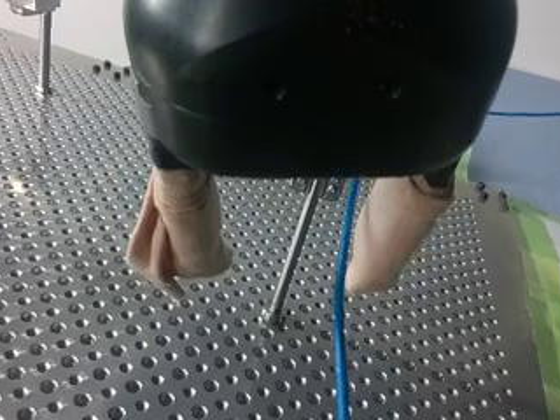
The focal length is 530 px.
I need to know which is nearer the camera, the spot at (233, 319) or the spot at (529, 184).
The spot at (233, 319).

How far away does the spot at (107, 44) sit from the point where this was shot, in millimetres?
1162 millimeters.

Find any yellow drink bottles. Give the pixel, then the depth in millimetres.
This photo doesn't show any yellow drink bottles.

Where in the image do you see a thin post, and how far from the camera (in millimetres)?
(291, 258), 350 millimeters

